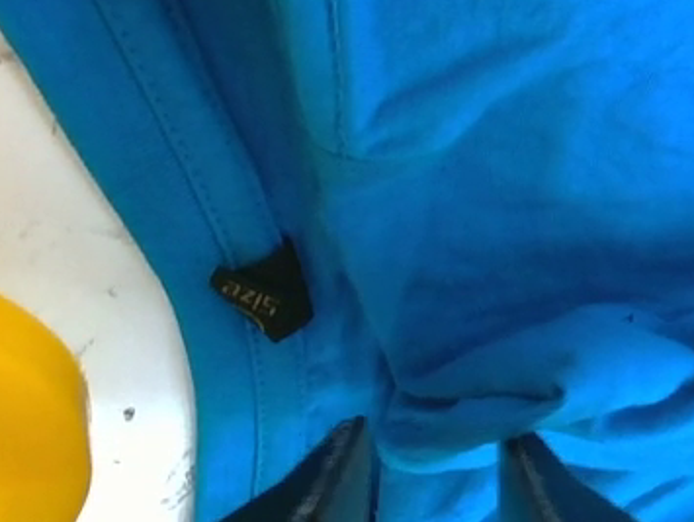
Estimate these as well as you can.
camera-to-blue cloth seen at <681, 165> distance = 0.144 metres.
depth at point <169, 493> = 0.166 metres.
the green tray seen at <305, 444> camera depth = No green tray in view.
